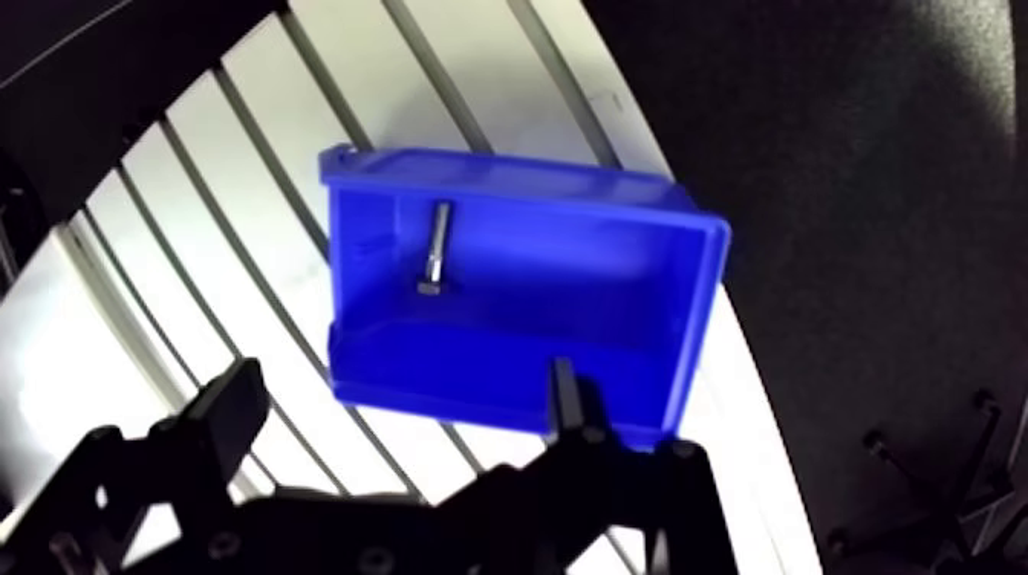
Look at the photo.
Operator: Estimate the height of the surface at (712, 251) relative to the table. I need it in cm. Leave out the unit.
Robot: 7.3
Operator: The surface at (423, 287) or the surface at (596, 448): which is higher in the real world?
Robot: surface at (596, 448)
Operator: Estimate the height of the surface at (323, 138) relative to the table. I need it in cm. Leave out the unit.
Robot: 0.0
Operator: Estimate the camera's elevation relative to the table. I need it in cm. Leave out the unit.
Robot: 27.1
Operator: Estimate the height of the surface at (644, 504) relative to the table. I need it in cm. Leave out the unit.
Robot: 17.7
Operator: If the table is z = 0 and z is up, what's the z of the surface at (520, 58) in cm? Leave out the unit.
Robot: 0.0
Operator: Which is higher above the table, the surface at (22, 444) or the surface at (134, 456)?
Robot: surface at (134, 456)
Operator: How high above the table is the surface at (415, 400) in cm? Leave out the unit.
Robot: 6.9
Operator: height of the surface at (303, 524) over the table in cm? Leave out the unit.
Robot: 20.8
